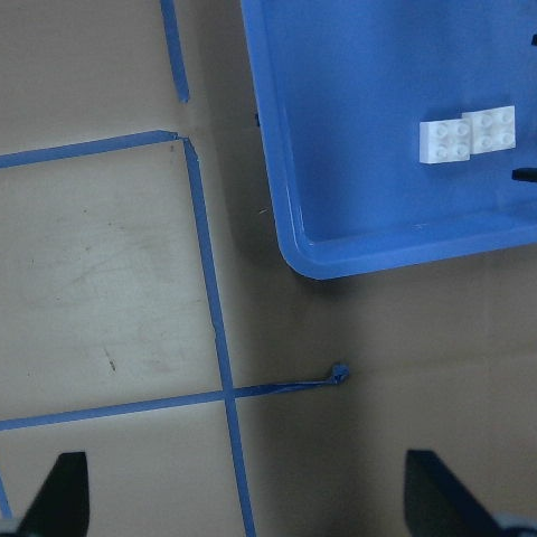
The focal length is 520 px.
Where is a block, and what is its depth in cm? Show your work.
Location: (445, 140)
Edge pixels: (443, 121), (446, 161)
Apparent size = sqrt((446 - 443)^2 + (161 - 121)^2) = 40 px
True size ≈ 3.1 cm
Distance = focal length * true size / apparent size = 520 * 3.1 / 40 = 40.3 cm
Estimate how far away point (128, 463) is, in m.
0.504
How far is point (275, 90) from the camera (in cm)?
38.6
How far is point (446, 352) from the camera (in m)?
0.471
